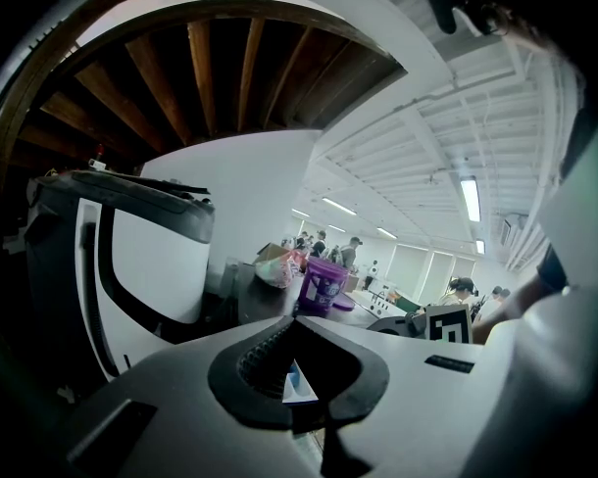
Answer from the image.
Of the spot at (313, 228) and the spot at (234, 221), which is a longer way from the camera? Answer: spot at (313, 228)
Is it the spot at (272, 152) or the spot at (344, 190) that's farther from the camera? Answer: spot at (344, 190)
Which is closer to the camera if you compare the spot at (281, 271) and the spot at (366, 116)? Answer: spot at (281, 271)
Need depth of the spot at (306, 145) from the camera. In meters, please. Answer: 1.68
